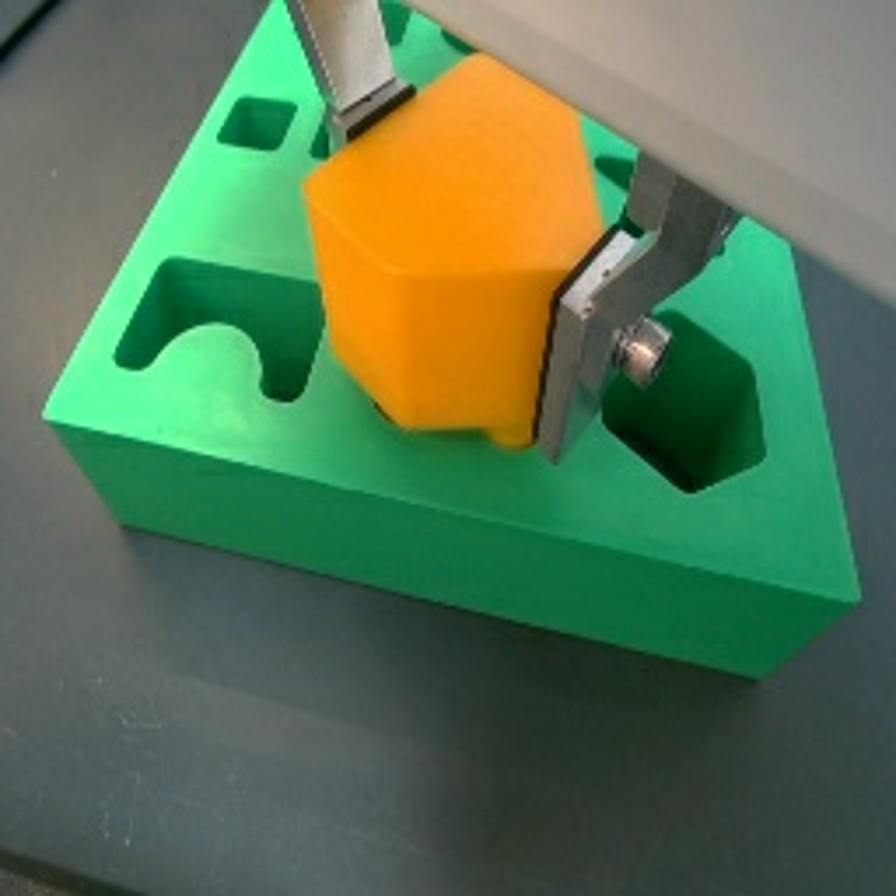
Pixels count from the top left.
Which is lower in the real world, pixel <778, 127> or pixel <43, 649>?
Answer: Pixel <43, 649>.
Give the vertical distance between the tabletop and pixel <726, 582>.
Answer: 47 mm.
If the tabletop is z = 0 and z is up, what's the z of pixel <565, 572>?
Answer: 36 mm.
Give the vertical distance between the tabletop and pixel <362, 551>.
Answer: 21 mm.
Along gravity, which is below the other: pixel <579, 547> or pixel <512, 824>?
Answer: Pixel <512, 824>.
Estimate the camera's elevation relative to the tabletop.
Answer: 177 mm.
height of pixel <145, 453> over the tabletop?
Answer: 43 mm.
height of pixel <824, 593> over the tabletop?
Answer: 50 mm.
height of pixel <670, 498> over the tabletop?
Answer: 50 mm.
